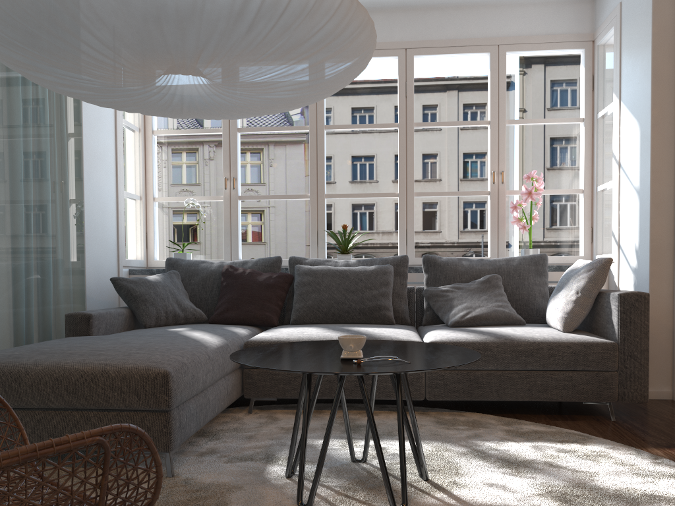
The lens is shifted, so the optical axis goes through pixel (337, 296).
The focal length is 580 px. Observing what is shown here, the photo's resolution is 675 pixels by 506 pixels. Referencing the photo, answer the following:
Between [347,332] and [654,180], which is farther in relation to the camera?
[654,180]

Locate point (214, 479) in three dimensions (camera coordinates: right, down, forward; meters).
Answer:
(-0.44, 0.65, 2.08)

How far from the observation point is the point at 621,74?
382 cm

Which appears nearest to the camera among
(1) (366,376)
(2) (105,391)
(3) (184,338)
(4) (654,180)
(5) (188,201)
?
(2) (105,391)

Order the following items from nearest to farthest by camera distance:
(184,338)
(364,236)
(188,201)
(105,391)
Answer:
(105,391) < (184,338) < (188,201) < (364,236)

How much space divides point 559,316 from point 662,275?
0.79 m

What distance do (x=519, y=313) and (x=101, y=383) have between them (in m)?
2.56

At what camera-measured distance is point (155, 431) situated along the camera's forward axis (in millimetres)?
2116

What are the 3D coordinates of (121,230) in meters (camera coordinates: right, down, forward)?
(-1.56, -0.48, 4.22)

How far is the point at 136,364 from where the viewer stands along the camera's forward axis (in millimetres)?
2158

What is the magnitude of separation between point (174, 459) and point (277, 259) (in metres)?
1.93

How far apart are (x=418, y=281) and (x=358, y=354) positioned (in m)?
2.39

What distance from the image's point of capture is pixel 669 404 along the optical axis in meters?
3.31

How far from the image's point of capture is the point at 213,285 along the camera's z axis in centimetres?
390

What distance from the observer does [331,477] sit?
2.10 metres

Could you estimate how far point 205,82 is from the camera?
7.49 ft

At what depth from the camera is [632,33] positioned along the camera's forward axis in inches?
144

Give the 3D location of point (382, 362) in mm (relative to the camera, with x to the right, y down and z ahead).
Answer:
(138, 199, 1778)

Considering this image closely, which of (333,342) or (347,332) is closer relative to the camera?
(333,342)

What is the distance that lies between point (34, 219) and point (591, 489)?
3003mm

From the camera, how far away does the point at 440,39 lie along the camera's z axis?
14.5ft

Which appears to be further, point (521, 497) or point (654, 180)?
point (654, 180)

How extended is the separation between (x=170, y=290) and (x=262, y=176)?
59157 millimetres
